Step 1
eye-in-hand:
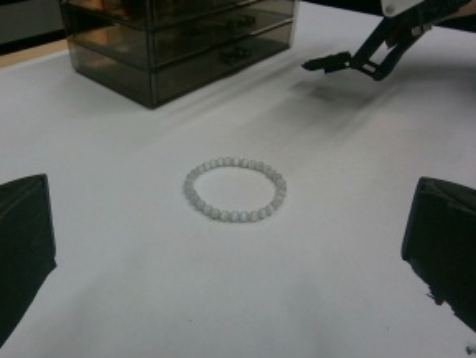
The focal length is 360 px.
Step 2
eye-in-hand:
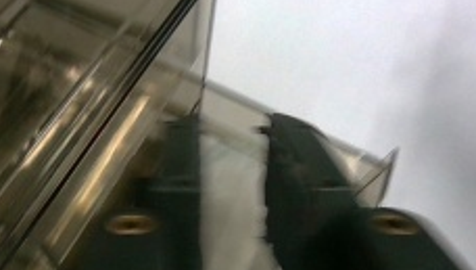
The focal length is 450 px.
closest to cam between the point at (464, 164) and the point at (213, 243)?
point at (213, 243)
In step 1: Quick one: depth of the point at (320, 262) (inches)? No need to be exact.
8
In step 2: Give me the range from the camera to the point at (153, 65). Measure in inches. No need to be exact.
4
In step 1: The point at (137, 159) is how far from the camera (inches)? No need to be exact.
10
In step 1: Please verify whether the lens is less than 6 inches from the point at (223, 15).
No.
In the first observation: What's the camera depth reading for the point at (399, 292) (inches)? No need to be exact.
7
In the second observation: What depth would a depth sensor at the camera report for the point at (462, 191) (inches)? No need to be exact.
9
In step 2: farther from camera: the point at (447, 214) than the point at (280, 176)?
Yes.
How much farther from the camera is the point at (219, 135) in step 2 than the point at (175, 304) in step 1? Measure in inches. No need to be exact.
2
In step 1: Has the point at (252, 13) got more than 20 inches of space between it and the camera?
No.
